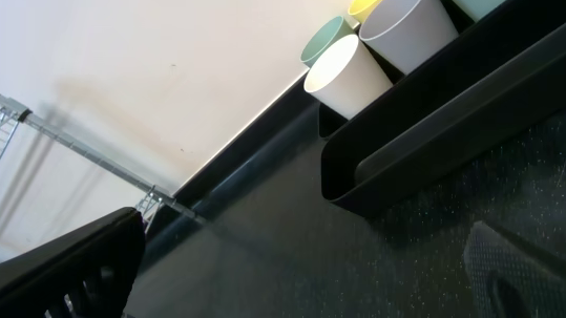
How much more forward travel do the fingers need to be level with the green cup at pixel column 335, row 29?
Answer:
38.2cm
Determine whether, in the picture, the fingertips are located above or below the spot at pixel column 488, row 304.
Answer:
above
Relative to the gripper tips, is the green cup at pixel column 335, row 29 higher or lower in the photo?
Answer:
higher
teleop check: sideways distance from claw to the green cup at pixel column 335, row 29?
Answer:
3.6cm right
